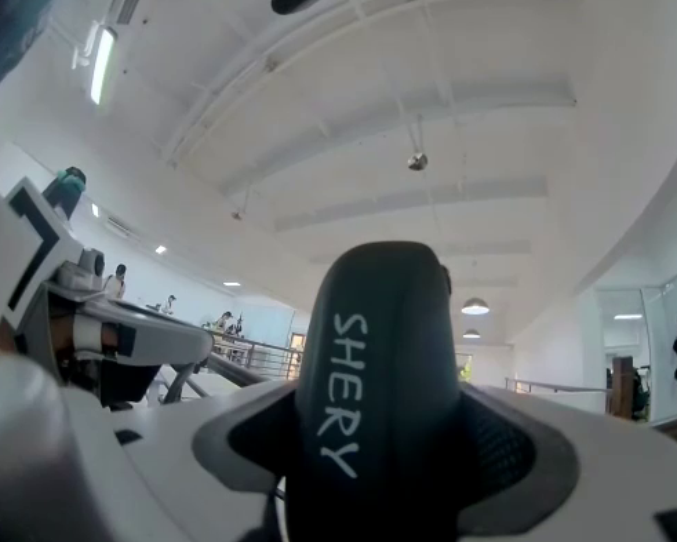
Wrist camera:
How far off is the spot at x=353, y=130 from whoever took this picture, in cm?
about 241.6 centimeters

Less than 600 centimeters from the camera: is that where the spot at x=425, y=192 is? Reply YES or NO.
YES

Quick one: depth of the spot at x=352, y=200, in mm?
about 3846 millimeters

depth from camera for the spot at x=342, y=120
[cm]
about 237.4 centimeters

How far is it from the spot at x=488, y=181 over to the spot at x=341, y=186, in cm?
about 244.7 centimeters

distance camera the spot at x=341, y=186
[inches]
about 141.1 inches

